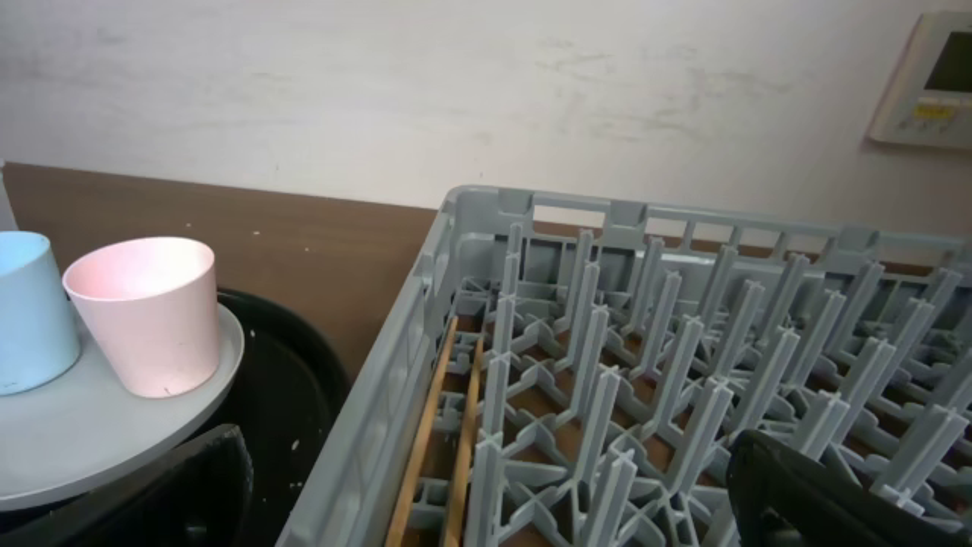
Which sits nearest the claw tips: the wooden stick located at (403, 508) or the pink cup located at (140, 283)? the wooden stick
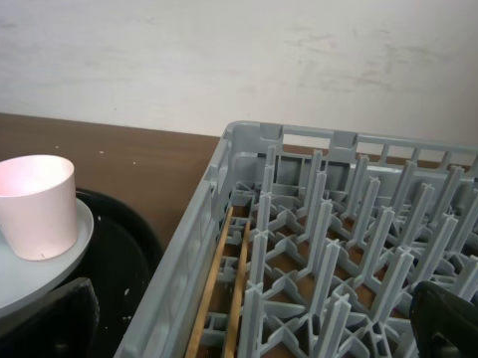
Which sits nearest the claw tips: the pink cup located at (25, 185) or the wooden stick located at (199, 321)? the wooden stick
